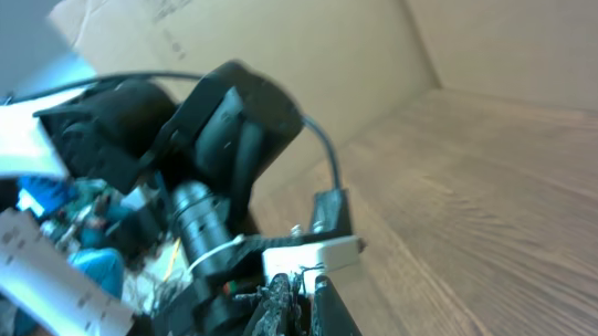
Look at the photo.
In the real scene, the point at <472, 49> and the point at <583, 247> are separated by 528 mm, point to point.
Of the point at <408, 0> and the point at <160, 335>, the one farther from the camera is the point at <408, 0>.
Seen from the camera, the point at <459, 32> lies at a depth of 788 mm.
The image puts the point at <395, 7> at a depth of 978 mm.
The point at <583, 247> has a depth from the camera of 388 mm.
